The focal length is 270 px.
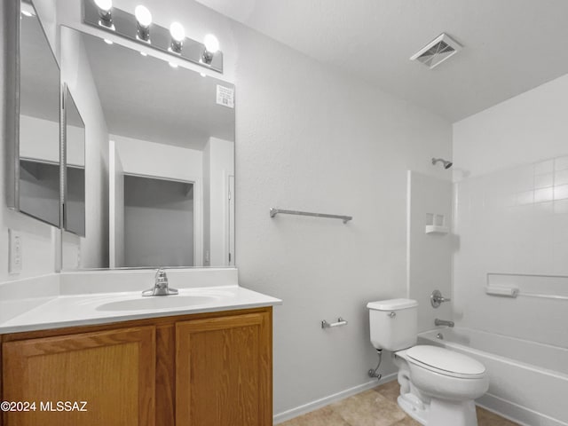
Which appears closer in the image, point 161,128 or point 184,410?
point 184,410

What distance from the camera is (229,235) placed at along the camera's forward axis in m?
1.52

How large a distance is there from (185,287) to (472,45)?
2.31 m

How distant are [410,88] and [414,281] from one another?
1626mm

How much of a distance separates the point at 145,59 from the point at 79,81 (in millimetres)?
321

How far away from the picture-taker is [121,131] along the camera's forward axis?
133cm

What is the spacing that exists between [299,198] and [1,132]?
1.37 metres

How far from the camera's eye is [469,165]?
2643 mm

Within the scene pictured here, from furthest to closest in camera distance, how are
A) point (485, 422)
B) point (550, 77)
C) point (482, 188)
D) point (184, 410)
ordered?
point (482, 188) → point (550, 77) → point (485, 422) → point (184, 410)

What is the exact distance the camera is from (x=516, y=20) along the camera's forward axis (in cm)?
154

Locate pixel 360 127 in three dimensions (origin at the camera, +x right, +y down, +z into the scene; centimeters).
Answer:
(60, -67, 210)

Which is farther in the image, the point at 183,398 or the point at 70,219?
the point at 70,219

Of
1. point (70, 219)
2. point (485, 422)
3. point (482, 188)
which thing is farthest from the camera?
point (482, 188)

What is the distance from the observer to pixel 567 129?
2037 millimetres

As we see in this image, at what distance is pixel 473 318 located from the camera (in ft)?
8.11

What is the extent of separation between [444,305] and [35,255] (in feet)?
9.70

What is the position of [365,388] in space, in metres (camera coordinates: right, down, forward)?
(0.60, 1.29, 1.97)

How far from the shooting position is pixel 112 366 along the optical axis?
79 cm

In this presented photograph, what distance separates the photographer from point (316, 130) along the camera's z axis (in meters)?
1.89

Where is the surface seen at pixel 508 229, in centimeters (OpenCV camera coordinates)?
(195, 14, 233)

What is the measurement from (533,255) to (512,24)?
170 centimetres

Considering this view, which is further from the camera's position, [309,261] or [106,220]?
[309,261]

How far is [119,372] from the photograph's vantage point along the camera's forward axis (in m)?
0.80
